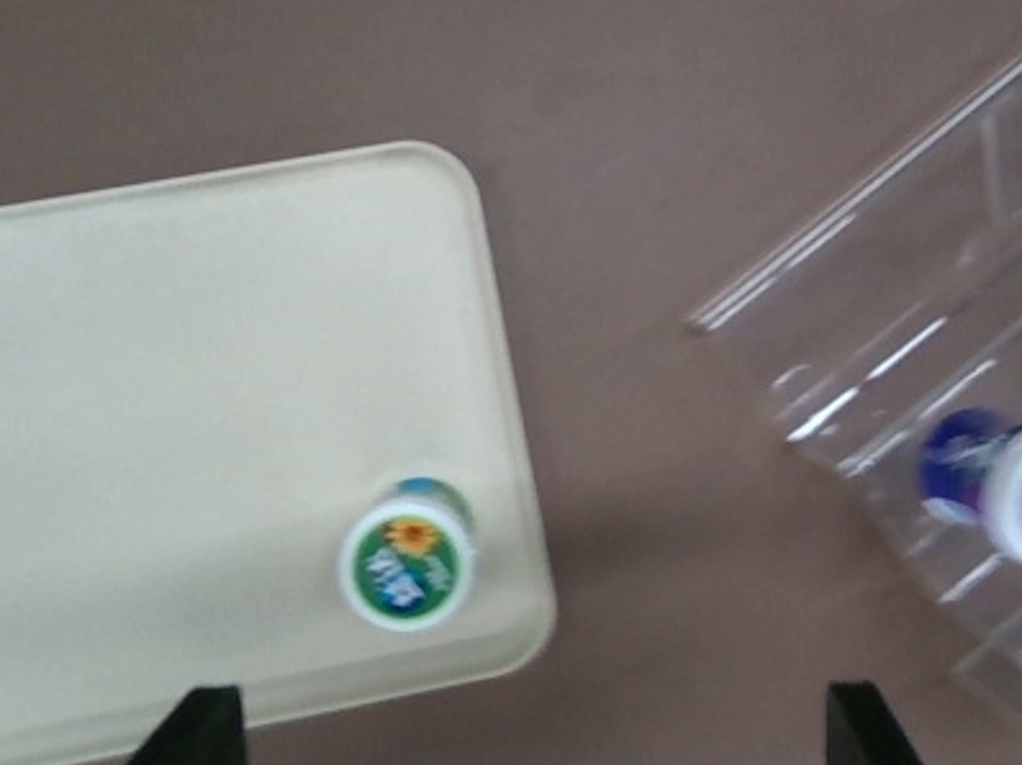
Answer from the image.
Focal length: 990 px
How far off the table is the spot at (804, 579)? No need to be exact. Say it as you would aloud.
Zero centimetres.
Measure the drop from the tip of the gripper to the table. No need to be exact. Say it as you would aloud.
Thirty-four centimetres.
